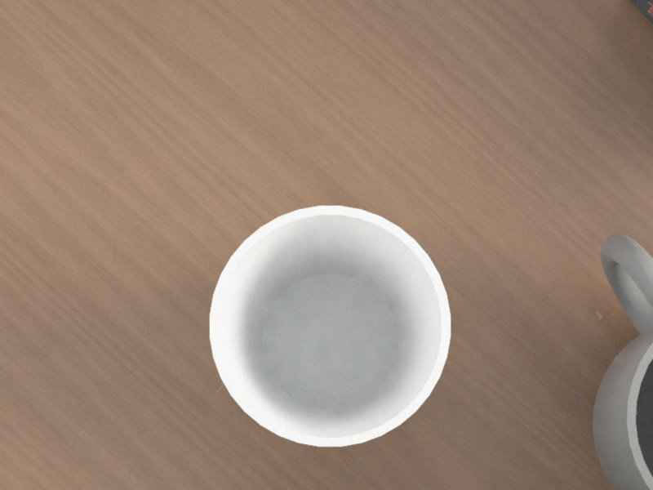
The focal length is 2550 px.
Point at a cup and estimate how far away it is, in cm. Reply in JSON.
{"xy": [330, 326], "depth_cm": 96.9}
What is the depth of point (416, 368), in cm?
90.2
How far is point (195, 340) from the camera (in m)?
0.973
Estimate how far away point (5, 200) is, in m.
0.977
